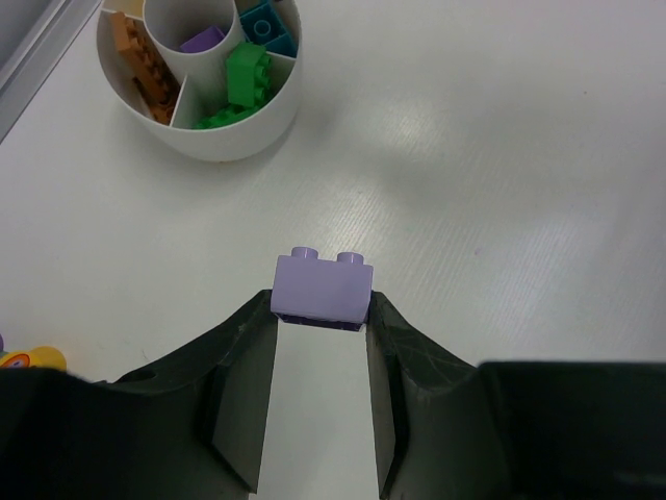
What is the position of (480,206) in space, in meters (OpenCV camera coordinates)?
(0.137, -0.046, 0.386)

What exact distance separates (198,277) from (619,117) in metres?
0.44

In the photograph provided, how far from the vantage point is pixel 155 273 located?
0.36 metres

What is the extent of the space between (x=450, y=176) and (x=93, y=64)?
354mm

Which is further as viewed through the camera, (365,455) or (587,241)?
(587,241)

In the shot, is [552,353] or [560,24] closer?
[552,353]

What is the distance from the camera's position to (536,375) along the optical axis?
0.03 m

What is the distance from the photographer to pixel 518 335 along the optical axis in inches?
14.78

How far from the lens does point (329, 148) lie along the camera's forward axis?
1.259ft

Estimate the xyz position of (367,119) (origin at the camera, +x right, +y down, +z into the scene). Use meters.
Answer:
(0.031, -0.130, 0.389)

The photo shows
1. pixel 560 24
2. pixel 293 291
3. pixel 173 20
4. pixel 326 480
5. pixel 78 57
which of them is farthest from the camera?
pixel 560 24

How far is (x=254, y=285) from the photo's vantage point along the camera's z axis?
36.7 centimetres

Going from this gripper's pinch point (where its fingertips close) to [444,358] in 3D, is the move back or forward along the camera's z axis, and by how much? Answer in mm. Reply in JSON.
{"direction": "back", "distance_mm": 64}

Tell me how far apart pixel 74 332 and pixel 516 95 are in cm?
47.0

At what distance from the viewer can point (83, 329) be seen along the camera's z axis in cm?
35.5

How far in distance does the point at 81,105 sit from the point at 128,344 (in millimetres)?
226

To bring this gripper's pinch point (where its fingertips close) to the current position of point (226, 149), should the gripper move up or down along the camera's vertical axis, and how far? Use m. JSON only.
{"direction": "up", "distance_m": 0.101}

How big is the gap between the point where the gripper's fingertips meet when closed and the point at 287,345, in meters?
0.23

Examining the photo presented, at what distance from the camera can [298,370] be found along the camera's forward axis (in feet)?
1.19

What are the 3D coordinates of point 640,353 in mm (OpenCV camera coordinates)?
(288, 93, 380)

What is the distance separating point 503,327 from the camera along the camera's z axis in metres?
0.38

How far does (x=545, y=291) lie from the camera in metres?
0.38

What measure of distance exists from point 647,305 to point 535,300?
11.2 centimetres

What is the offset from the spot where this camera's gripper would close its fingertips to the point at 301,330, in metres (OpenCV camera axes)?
(-0.025, 0.051, 0.216)

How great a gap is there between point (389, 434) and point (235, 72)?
0.27 metres

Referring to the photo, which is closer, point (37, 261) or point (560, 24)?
point (37, 261)

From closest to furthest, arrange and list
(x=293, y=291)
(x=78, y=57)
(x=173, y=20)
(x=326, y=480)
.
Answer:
(x=293, y=291)
(x=173, y=20)
(x=326, y=480)
(x=78, y=57)
